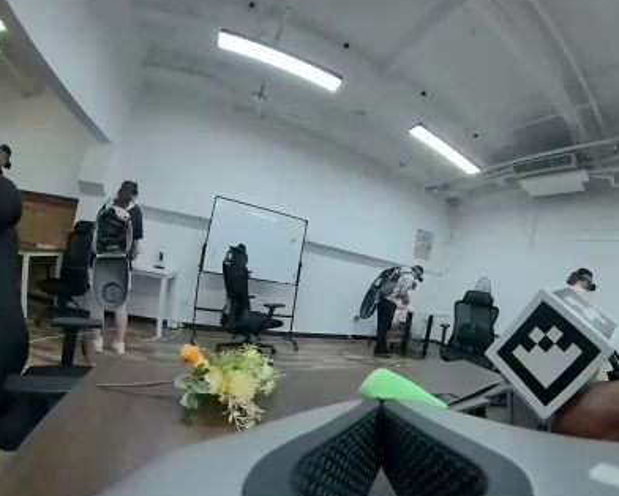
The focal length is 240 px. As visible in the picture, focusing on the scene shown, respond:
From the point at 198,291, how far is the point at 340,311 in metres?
2.02

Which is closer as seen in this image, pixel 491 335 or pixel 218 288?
pixel 491 335

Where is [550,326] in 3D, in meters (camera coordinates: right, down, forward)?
(0.147, 0.045, 0.094)

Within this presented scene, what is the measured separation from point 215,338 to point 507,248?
14.562ft

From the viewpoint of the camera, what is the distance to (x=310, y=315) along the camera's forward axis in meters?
3.46

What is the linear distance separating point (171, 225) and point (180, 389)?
3113 mm

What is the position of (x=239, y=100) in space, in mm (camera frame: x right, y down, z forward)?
(-1030, -2015, 3176)

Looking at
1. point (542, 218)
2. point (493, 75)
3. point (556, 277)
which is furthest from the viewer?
point (542, 218)

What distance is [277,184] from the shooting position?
3410mm

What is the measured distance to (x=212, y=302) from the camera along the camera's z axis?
302.0 cm

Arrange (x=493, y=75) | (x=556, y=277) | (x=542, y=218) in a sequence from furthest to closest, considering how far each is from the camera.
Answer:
(x=542, y=218) → (x=556, y=277) → (x=493, y=75)

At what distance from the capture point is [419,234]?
4030mm

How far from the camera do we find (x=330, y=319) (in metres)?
3.54

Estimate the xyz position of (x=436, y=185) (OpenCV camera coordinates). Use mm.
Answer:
(2184, -1184, 3819)

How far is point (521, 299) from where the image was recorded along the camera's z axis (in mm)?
2540

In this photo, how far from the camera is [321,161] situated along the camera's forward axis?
3601 mm

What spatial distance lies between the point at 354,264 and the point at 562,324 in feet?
12.03

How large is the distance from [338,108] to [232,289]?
2579 mm

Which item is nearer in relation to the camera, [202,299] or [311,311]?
[202,299]

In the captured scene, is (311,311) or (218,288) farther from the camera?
(311,311)

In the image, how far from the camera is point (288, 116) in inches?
132.49

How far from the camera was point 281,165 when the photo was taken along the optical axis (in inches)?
135.42

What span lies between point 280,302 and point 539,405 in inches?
128.25
